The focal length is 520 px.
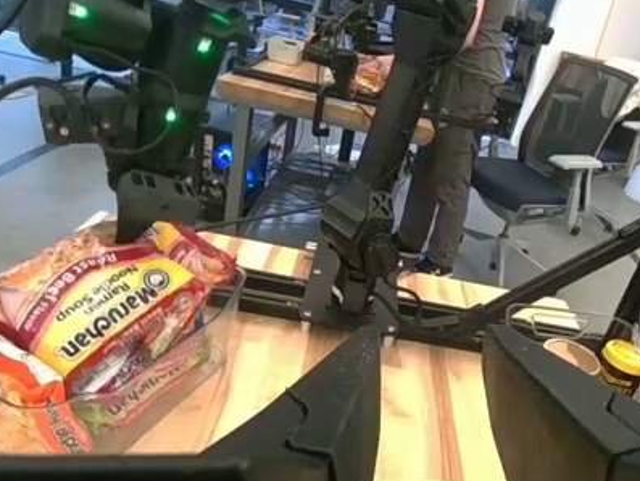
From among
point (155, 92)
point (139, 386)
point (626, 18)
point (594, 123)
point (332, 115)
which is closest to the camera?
point (155, 92)

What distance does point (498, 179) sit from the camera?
2.42m

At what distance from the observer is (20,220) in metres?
2.58

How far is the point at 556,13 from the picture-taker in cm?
370.7

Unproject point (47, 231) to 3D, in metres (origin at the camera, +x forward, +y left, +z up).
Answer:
(2.525, 1.211, 0.036)

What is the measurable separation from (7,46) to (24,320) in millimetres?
5129

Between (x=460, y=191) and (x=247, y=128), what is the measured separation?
3.126 feet

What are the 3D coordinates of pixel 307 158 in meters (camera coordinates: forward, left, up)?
(3.258, 0.068, 0.496)

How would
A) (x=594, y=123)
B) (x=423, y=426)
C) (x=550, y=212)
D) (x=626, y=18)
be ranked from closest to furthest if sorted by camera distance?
1. (x=423, y=426)
2. (x=550, y=212)
3. (x=594, y=123)
4. (x=626, y=18)

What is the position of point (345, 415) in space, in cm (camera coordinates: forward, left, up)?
(6.6, -0.3, -2.2)

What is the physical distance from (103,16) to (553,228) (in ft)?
10.46

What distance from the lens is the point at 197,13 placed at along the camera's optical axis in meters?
0.39

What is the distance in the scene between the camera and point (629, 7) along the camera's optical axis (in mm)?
3557

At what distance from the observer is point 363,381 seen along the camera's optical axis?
7.7 centimetres

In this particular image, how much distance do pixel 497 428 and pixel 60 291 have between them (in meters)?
0.41

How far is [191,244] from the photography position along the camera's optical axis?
544mm

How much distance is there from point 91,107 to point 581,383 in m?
0.40

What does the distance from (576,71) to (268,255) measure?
97.76 inches

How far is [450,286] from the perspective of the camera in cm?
81.1

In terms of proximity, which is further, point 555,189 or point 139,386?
point 555,189

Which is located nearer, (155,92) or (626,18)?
(155,92)

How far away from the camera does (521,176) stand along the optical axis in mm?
2497

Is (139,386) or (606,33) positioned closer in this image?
(139,386)
